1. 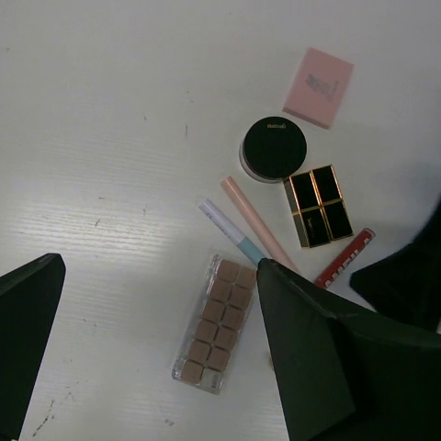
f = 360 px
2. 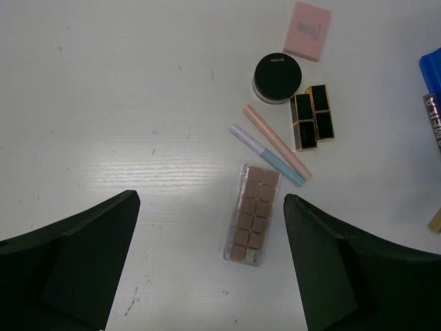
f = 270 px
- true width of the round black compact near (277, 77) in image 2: 61 millimeters
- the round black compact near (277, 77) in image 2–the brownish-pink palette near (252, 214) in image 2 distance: 181 millimeters
